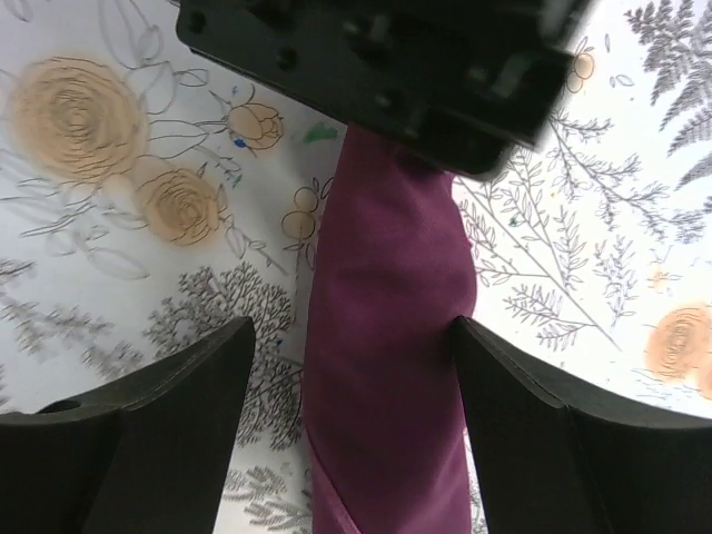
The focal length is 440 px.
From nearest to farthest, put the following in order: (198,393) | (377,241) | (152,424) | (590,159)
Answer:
(152,424) → (198,393) → (377,241) → (590,159)

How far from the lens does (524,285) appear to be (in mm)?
198

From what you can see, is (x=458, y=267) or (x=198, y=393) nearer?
(x=198, y=393)

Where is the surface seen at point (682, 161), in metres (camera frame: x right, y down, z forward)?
(0.153, -0.052, 0.202)

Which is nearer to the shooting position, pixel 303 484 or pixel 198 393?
pixel 198 393

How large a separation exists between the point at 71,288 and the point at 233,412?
80 mm

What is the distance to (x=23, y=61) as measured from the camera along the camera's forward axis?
136 millimetres

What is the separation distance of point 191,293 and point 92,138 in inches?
2.44

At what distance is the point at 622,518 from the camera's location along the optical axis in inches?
2.36

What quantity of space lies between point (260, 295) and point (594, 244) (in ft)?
0.501

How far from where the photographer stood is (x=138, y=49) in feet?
0.466

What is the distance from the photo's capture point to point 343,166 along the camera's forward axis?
0.460 feet

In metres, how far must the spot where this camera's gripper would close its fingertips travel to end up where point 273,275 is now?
0.041

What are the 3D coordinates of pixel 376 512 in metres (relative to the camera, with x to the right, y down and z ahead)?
(0.007, 0.086, 0.156)

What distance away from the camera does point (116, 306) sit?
0.159 meters

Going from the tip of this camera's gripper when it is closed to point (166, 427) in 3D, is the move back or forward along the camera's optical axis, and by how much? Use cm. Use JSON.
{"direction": "back", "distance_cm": 6.6}

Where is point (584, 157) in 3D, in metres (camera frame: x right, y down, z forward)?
(0.100, -0.050, 0.190)

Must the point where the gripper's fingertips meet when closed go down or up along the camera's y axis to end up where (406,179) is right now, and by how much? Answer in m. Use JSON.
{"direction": "up", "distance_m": 0.047}

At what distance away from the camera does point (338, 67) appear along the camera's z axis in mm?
70

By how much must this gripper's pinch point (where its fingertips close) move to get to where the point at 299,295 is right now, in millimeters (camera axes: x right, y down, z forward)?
(-21, -10, 25)

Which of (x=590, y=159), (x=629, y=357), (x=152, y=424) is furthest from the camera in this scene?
(x=629, y=357)

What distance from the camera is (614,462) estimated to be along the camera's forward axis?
56mm

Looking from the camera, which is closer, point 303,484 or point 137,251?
point 137,251

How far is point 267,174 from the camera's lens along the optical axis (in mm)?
161

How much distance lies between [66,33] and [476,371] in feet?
0.534

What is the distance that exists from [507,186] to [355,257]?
0.085 m

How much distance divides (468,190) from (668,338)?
0.143m
